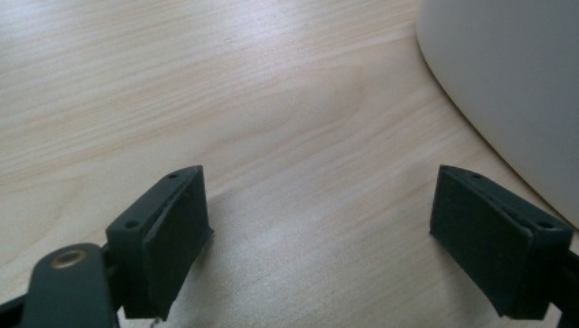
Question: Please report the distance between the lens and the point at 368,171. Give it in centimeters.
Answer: The depth of the point at 368,171 is 12.2 centimeters.

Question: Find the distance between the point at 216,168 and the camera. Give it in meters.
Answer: Measured from the camera, the point at 216,168 is 0.122 meters away.

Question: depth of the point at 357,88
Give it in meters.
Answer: The point at 357,88 has a depth from the camera of 0.142 meters.

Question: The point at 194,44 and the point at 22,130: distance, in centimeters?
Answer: Taking depth into account, the point at 194,44 and the point at 22,130 are 8.6 centimeters apart.

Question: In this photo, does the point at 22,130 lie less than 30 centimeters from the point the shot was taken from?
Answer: Yes

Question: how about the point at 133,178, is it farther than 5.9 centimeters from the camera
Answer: Yes

